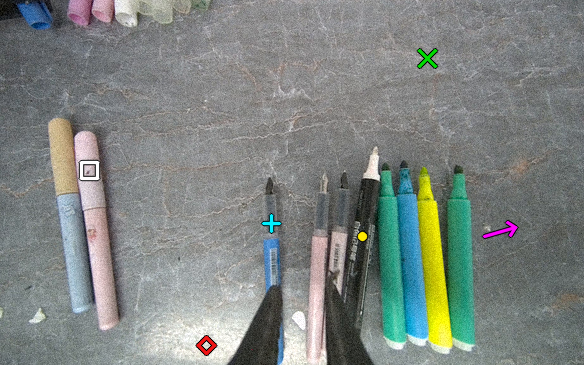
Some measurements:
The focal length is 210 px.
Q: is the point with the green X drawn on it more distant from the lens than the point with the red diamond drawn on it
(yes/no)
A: yes
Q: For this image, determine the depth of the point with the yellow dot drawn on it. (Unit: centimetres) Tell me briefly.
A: Approximately 15.4 cm.
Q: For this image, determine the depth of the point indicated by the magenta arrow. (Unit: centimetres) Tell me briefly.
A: Close to 16.6 cm.
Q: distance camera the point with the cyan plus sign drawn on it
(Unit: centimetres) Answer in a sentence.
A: The depth is 16.4 cm.
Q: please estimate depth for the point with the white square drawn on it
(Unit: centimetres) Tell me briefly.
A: Roughly 16.8 cm.
